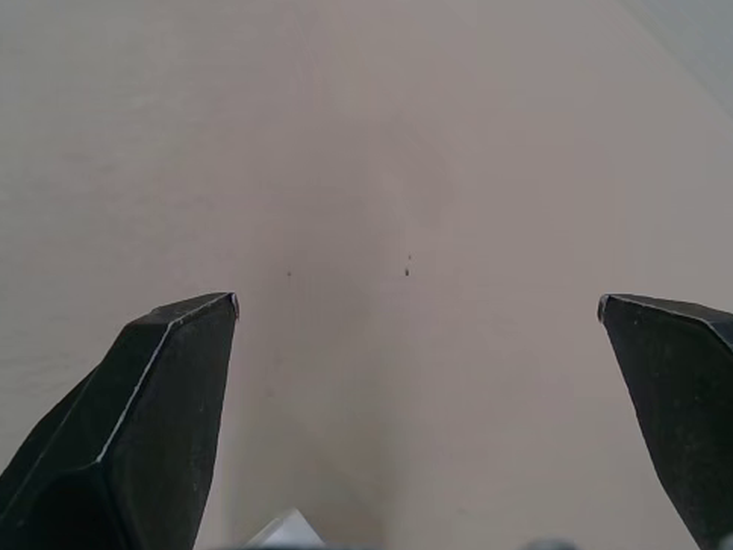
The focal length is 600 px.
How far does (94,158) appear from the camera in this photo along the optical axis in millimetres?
197

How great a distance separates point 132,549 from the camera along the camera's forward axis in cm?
6.4

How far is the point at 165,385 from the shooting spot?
0.235 feet

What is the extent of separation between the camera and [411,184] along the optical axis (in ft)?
0.733

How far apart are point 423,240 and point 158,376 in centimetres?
15.2

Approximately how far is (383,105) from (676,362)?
17.7 cm

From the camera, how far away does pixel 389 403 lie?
18.0 centimetres

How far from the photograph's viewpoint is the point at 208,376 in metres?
0.089

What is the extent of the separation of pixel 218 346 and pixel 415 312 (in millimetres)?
109

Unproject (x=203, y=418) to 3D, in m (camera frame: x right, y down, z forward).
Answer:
(-0.023, 0.020, 0.086)

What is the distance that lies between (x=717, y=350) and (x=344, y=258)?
0.461 feet

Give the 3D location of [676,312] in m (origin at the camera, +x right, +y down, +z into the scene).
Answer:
(0.043, 0.005, 0.082)

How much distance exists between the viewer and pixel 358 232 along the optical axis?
8.22 inches

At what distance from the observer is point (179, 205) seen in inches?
7.82

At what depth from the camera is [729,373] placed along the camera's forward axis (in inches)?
2.78

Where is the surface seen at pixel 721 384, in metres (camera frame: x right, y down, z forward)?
(0.043, 0.013, 0.072)
